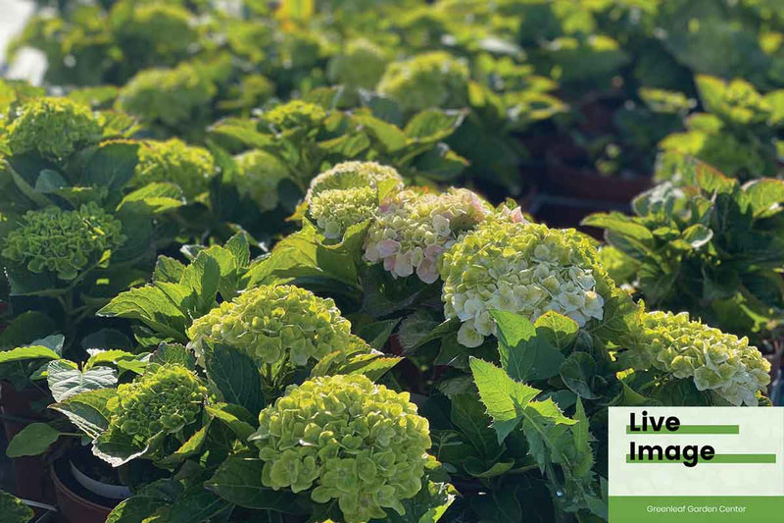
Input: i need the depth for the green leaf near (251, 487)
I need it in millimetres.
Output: 1301 millimetres
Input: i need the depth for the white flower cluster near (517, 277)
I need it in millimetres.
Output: 1416 millimetres
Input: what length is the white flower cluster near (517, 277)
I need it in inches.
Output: 5.9 inches
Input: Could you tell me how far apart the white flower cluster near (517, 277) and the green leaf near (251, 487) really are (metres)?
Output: 0.334 metres
